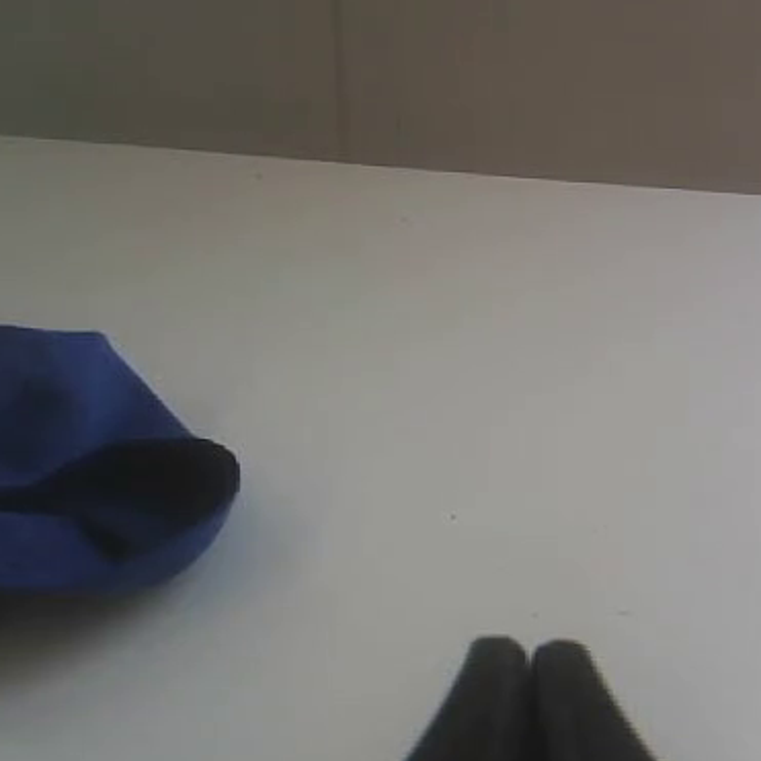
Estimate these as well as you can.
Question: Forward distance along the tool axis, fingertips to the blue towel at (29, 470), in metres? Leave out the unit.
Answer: 0.259

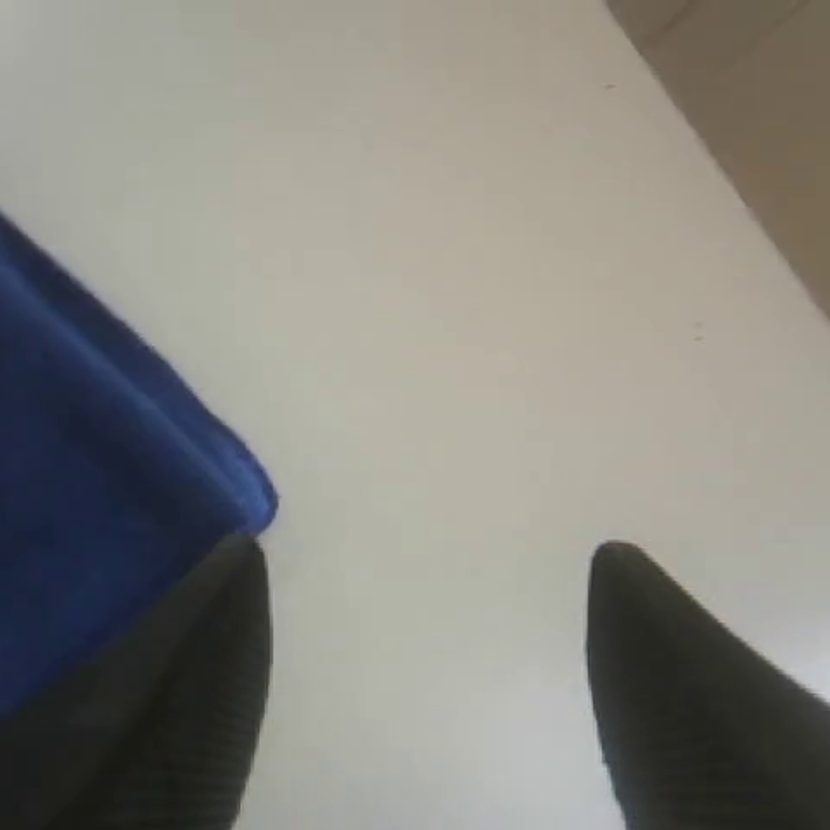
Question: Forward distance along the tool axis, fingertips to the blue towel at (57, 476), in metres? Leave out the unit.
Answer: 0.071

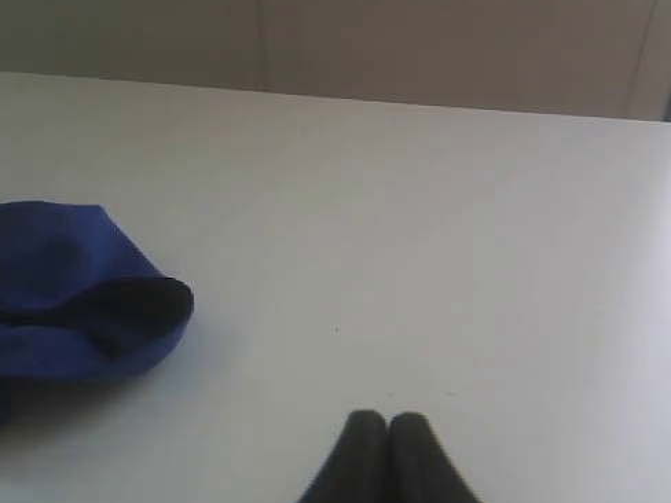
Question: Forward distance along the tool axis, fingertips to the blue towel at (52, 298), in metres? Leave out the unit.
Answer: 0.258

